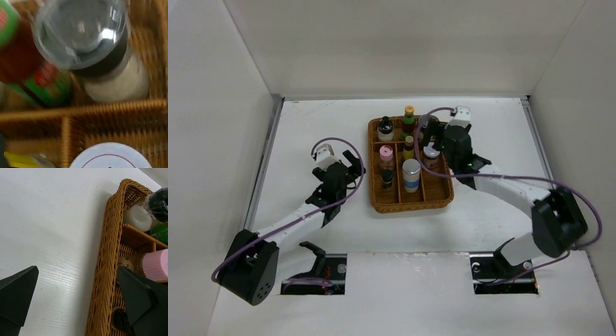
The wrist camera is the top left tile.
<question>Checking: how far is point column 151, row 111 from my camera right now?
A: 0.123 m B: 0.251 m</question>
<answer>B</answer>
<question>Let me know whether point column 39, row 22 is farther from the camera than 0.31 m.
A: Yes B: No</question>
<answer>B</answer>
<question>Depth of point column 70, row 142 from the viewer?
A: 0.259 m B: 0.132 m</question>
<answer>A</answer>
<question>Distance from point column 48, row 42 to point column 23, row 62?
A: 0.028 m B: 0.070 m C: 0.044 m</question>
<answer>C</answer>
<question>How far apart are point column 70, row 142 and point column 151, row 111 in real space, point to point?
A: 0.074 m B: 0.120 m</question>
<answer>A</answer>
<question>Need depth of point column 48, row 42 from the camera.
A: 0.119 m B: 0.199 m</question>
<answer>B</answer>
<question>How far apart are point column 39, row 22 and point column 56, row 51 in real space, point to point?
A: 0.027 m B: 0.015 m C: 0.008 m</question>
<answer>A</answer>
<question>Estimate the distance from the camera to point column 23, row 62.
A: 0.514 m B: 1.122 m C: 0.235 m</question>
<answer>C</answer>
